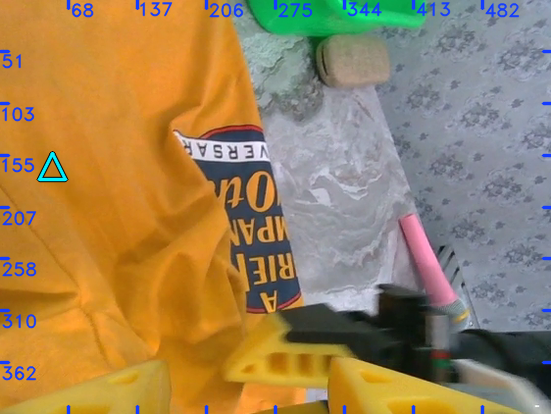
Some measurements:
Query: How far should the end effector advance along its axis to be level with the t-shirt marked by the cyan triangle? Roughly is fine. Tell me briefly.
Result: 6 inches.
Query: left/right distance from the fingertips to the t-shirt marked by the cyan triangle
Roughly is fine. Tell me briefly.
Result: From here, 5 inches to the left.
